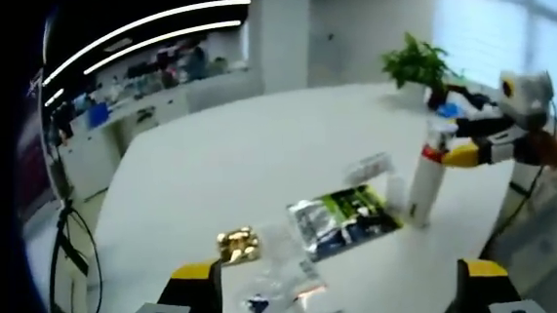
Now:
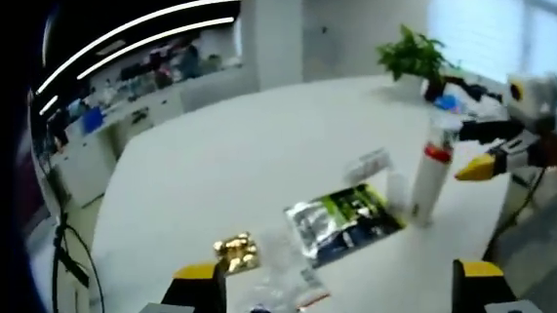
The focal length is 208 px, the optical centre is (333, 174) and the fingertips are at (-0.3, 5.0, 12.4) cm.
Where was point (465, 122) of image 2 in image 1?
[458, 120]
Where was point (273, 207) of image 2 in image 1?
[275, 204]
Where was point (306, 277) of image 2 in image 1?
[305, 268]
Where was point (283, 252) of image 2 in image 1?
[284, 245]
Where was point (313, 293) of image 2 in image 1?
[310, 284]
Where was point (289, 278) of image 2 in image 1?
[288, 269]
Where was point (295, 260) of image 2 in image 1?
[295, 252]
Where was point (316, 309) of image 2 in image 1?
[313, 300]
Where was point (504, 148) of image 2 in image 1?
[490, 139]
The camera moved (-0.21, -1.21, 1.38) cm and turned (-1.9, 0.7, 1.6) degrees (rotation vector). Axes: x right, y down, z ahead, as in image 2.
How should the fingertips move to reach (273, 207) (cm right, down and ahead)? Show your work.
Same point in image 1: (275, 204)
Lens distortion: small
With the camera's turn undone = (275, 204) rotated by (1.9, -0.7, -1.6) degrees = (273, 199)
Shift in y = 199 − 207 = -8 px, too small to triangulate
Estimated depth ≈ 33.1 cm
Right of the camera ≈ -9.9 cm
Down from the camera ≈ 5.4 cm
Offset = (right, down, depth) − fingertips = (-9.9, 5.4, 33.1) − (-0.3, 5.0, 12.4) = (-9.6, 0.4, 20.7) cm
Between the fingers? no
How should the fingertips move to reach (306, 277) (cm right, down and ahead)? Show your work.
Same point in image 1: (305, 268)
Lens distortion: too large to triangulate
Estimated depth ≈ 20.4 cm
Right of the camera ≈ -2.9 cm
Down from the camera ≈ 11.1 cm
Offset = (right, down, depth) − fingertips = (-2.9, 11.1, 20.4) − (-0.3, 5.0, 12.4) = (-2.6, 6.1, 8.0) cm
Between the fingers? no
